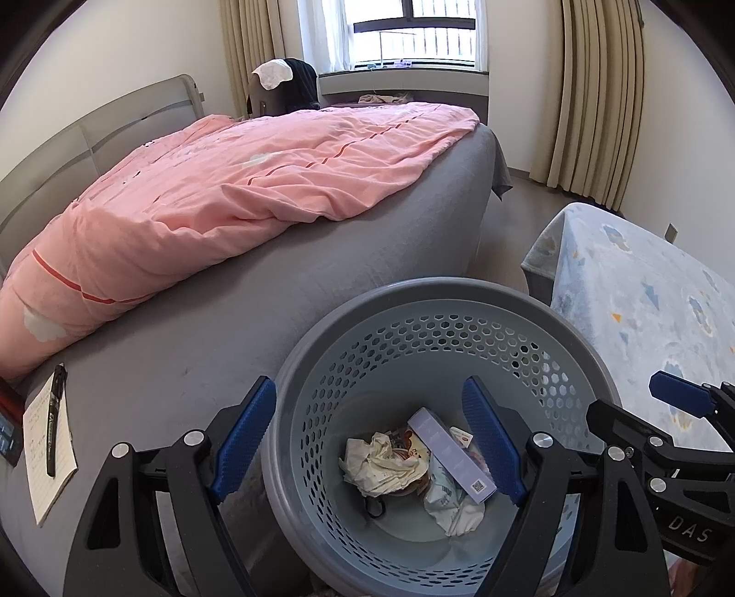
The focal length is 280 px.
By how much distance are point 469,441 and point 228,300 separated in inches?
14.07

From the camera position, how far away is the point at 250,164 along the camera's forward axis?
1.142 ft

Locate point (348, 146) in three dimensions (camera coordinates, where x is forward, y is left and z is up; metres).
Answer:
(0.430, 0.035, 0.290)

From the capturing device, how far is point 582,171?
1277 mm

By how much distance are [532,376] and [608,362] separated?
83 millimetres

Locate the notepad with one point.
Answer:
(40,453)

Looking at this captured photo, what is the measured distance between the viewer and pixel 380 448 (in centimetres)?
28.9

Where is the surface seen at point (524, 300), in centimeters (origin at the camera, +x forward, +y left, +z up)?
(22.4, -13.8, 1.2)

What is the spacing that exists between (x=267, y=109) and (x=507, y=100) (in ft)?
5.205

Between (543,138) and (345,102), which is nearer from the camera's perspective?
(543,138)

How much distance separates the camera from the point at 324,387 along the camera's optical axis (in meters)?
0.232

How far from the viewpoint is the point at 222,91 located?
1695 mm

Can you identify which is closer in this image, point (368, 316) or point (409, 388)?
point (368, 316)

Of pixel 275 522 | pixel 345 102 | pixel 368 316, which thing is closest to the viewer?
pixel 275 522

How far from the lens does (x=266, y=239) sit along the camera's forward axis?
0.279 m

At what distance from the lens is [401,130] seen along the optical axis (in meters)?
0.547

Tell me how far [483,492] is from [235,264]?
1.233 ft

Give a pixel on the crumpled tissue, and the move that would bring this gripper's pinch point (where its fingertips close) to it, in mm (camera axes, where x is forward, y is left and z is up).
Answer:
(375, 466), offset (144, -7, -131)

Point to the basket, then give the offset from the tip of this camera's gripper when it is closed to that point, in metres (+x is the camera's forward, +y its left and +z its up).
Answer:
[574,340], offset (0.061, -0.174, 0.012)

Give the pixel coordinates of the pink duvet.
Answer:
[230,184]

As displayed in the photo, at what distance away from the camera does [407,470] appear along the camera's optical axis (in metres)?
0.270
